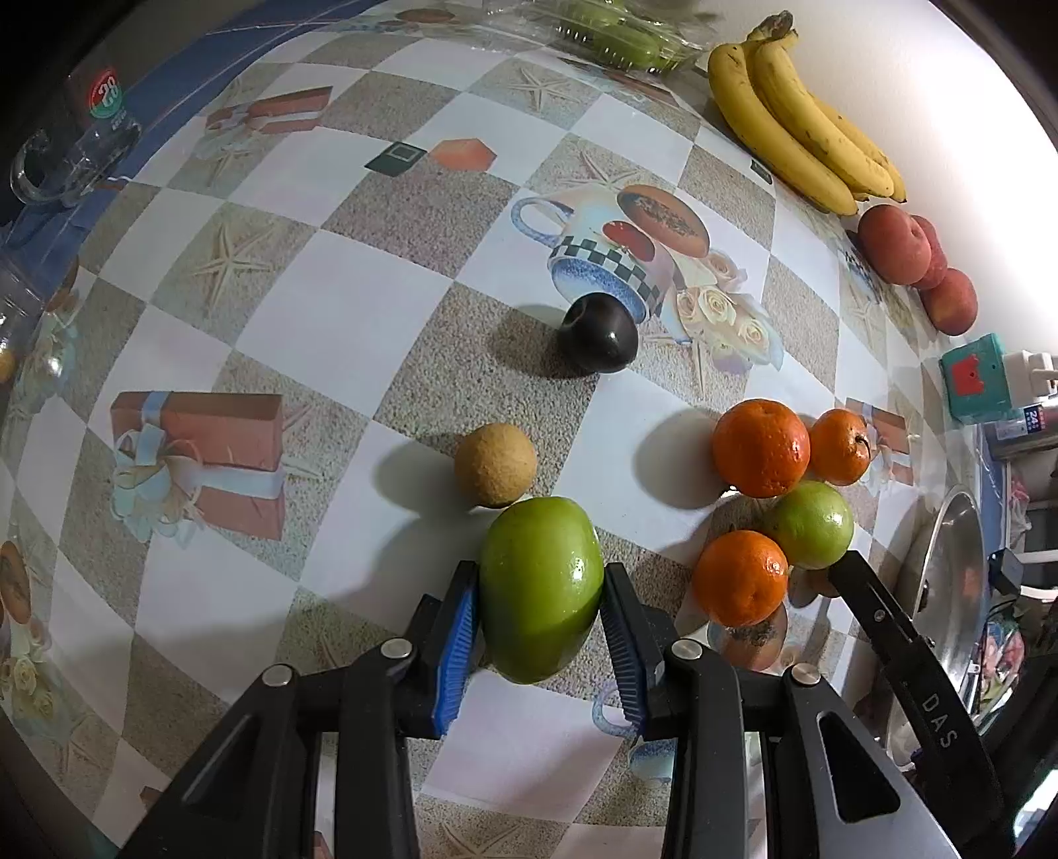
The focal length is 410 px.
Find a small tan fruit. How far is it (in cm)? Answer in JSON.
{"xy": [497, 454], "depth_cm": 11.4}
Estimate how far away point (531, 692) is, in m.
0.128
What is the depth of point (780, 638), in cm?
15.8
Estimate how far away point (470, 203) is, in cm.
14.7
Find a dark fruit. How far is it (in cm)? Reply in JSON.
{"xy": [596, 335], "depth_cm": 13.0}
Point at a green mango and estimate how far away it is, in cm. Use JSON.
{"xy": [541, 556], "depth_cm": 10.2}
